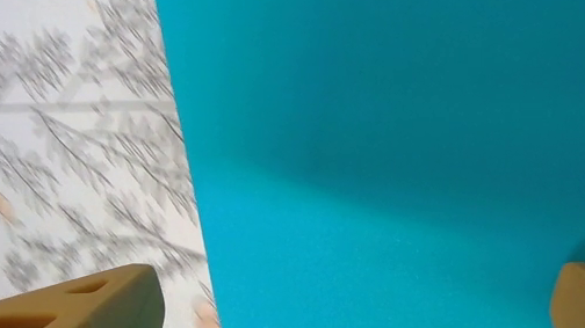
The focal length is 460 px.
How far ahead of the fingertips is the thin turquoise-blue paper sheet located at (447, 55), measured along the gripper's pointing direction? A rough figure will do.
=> 2 cm
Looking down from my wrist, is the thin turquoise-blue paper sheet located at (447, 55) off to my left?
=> No
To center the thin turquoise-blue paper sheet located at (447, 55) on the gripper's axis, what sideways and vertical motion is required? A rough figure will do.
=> 2 cm right, 4 cm up
